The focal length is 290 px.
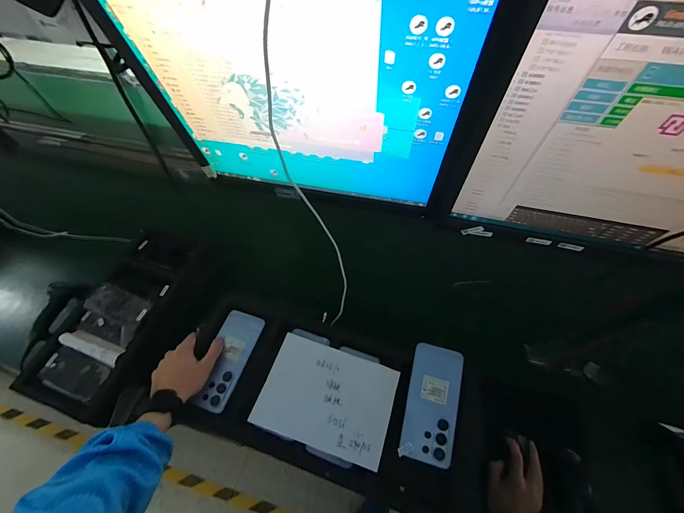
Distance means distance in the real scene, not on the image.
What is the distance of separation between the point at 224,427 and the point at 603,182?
23.07 inches

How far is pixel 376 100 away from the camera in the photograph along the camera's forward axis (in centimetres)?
29.6

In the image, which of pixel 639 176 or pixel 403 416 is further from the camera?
pixel 403 416

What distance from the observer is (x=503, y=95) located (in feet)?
0.86

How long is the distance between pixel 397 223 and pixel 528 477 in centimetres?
52.8

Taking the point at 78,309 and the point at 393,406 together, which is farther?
the point at 78,309

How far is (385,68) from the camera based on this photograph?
0.869 ft

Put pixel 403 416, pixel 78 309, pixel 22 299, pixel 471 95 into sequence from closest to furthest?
pixel 471 95 < pixel 403 416 < pixel 78 309 < pixel 22 299

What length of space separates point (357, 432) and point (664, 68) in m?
0.51

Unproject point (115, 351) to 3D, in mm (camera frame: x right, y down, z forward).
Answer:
(-530, 221, 689)

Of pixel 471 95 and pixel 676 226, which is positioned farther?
pixel 676 226

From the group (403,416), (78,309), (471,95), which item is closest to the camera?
(471,95)

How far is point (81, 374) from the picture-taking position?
67.4 centimetres

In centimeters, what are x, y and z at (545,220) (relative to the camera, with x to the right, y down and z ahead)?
(26.5, -4.7, 38.3)

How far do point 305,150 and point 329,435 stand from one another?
0.42 metres

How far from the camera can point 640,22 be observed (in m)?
0.20

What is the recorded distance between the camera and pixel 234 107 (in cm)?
34.8

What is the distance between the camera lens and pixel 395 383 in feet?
1.57

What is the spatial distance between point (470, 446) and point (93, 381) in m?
0.85

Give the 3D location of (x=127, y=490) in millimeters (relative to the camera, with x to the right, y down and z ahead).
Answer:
(-238, 260, 328)

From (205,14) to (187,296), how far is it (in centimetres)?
73.7

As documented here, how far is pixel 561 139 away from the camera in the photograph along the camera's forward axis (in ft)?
0.93

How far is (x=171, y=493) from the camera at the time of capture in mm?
1108
